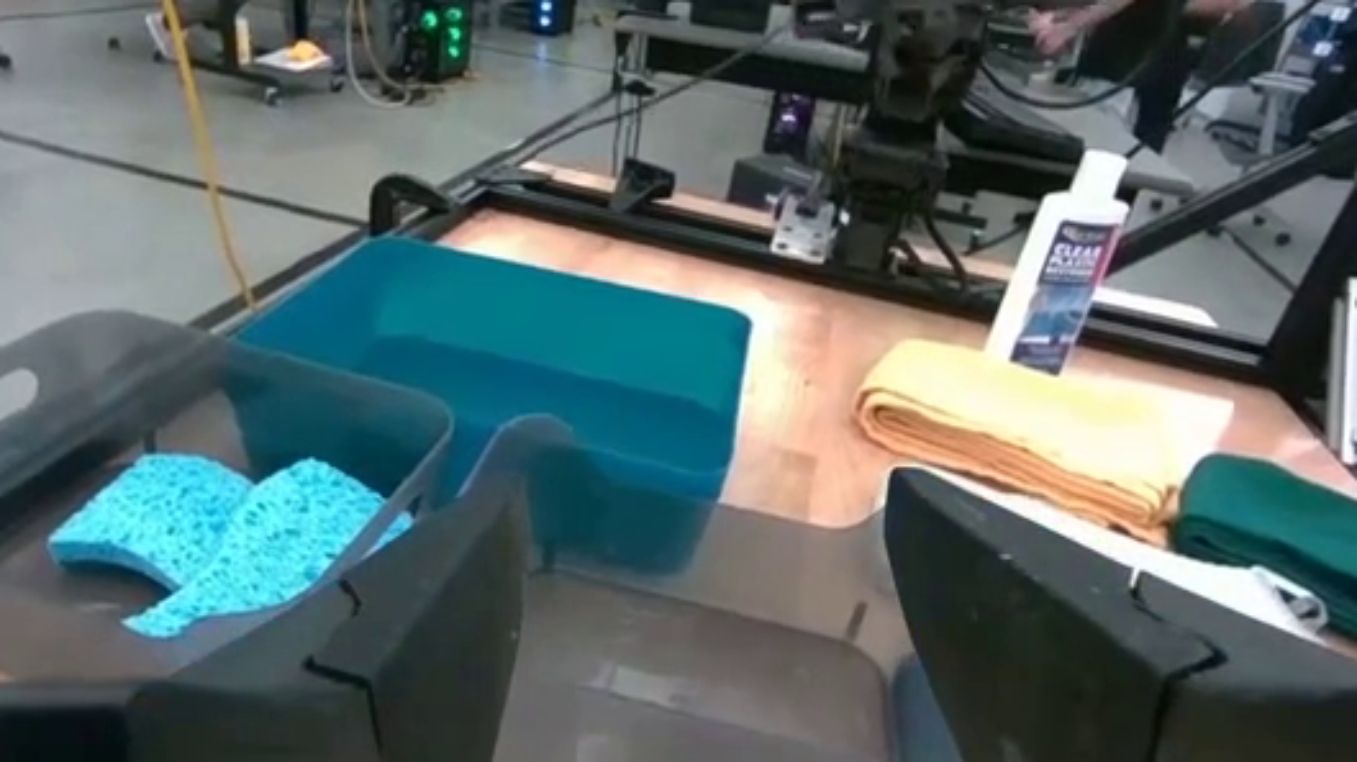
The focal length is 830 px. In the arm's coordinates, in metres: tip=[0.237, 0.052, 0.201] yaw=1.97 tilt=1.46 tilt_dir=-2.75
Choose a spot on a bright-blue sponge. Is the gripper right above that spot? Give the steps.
Bright-blue sponge: at (147, 527)
Where the gripper would land: below the picture
Error right in the picture ≈ -0.189 m
Error up in the picture ≈ 0.187 m
Picture right, in the arm's axes = (cos(yaw), sin(yaw)) = (cos(1.97), sin(1.97)) = (-0.389, 0.921)
Picture up, in the arm's axes = (-sin(yaw), cos(yaw)) = (-0.921, -0.389)
Move = error right * picture right + error up * picture up = -0.189 * (-0.389, 0.921) + 0.187 * (-0.921, -0.389) = (-0.099, -0.247) m
New position = tip + move = (0.237, 0.052) + (-0.099, -0.247) = (0.138, -0.195) m
Distance to move = sqrt((-0.099)^2 + (-0.247)^2) = 0.266 m
Lined up (within 0.02 m)? 0.266 >= 0.02, so no
